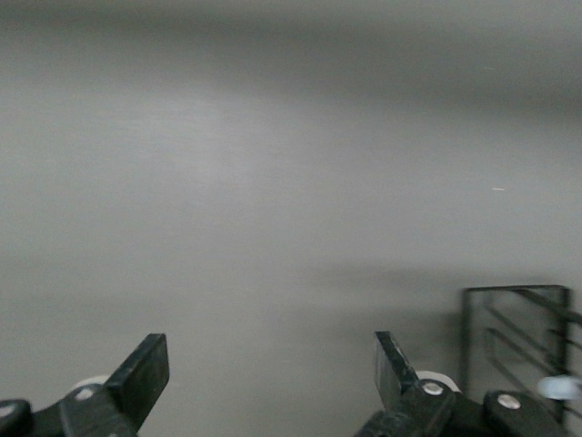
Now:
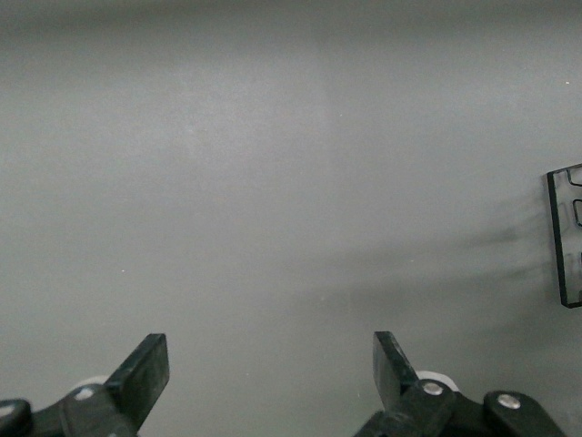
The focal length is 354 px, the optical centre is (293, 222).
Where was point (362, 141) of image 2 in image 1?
[248, 211]
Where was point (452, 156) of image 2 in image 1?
[352, 247]
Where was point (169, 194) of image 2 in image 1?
[16, 228]
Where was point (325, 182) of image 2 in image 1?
[197, 250]
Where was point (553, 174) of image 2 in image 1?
[468, 291]
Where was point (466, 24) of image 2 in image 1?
[389, 99]
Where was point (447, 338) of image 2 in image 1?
out of view
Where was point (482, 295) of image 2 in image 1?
[364, 417]
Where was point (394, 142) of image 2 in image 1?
[285, 219]
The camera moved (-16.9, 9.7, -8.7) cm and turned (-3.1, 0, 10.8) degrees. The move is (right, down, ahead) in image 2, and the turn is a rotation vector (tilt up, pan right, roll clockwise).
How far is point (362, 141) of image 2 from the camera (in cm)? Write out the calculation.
Same point in image 1: (248, 211)
Lens distortion: small
With the camera's turn undone = (248, 211) rotated by (3.1, 0, -10.8) degrees = (245, 201)
Parallax in x = 245 − 362 = -117 px
Pixels from centre = 245 − 293 = -48 px
Depth = (focal length × move right − pixels from centre × move ahead) / parallax = (354 × (-16.9) − (-48) × (-8.7)) / (-117) = (-5982.6 − 417.6) / (-117) = -6400.2 / (-117) = 54.7 cm
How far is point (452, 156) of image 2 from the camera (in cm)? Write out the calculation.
Same point in image 1: (352, 247)
Lens distortion: small
With the camera's turn undone = (352, 247) rotated by (3.1, 0, -10.8) degrees = (354, 216)
Parallax in x = 354 − 452 = -98 px
Pixels from centre = 354 − 293 = 61 px
Depth = (focal length × move right − pixels from centre × move ahead) / parallax = (354 × (-16.9) − 61 × (-8.7)) / (-98) = (-5982.6 − (-530.7)) / (-98) = -5451.9 / (-98) = 55.6 cm
